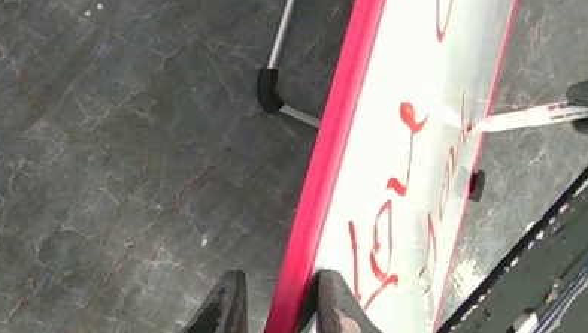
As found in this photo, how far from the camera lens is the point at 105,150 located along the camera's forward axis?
1.061ft

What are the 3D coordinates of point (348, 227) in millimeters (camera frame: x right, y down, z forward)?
(13, 15, 159)

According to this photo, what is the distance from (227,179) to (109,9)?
10.7cm

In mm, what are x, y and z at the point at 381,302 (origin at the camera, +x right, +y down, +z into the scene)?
(30, 46, 217)

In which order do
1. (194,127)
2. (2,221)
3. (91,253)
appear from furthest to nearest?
1. (194,127)
2. (91,253)
3. (2,221)

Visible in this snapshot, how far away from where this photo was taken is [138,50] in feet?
1.087

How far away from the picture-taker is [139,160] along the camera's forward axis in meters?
0.333

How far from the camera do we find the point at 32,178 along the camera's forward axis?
1.003ft

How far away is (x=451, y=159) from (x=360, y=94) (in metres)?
0.181

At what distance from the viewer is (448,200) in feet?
1.082

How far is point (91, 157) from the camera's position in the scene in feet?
1.050

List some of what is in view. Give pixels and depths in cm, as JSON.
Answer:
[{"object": "marker", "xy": [529, 115], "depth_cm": 33.6}]

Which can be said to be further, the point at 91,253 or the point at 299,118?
the point at 299,118

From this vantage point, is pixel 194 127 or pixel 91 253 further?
pixel 194 127

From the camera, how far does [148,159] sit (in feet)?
1.099

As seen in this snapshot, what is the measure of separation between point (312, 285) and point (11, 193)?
0.704ft

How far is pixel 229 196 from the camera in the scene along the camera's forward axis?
0.359m

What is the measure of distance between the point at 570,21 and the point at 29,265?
0.427m
